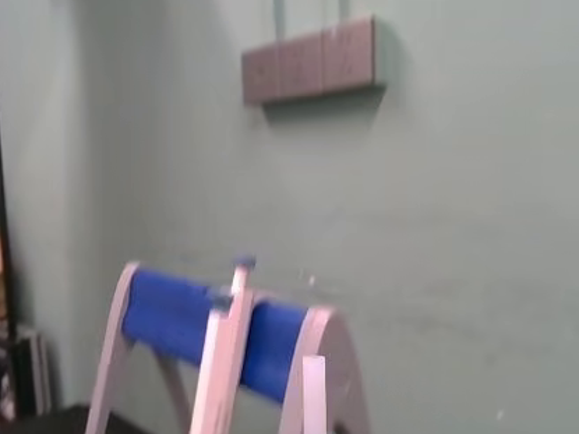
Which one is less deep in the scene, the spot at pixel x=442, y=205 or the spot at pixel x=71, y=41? The spot at pixel x=442, y=205.
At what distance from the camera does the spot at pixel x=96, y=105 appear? 1.33 metres.
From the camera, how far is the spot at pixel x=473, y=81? 0.69 metres.
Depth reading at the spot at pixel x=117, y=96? 1.26 metres.
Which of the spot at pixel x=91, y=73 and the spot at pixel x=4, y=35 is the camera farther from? The spot at pixel x=4, y=35.
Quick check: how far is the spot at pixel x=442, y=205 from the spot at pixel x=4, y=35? 1.53 metres.
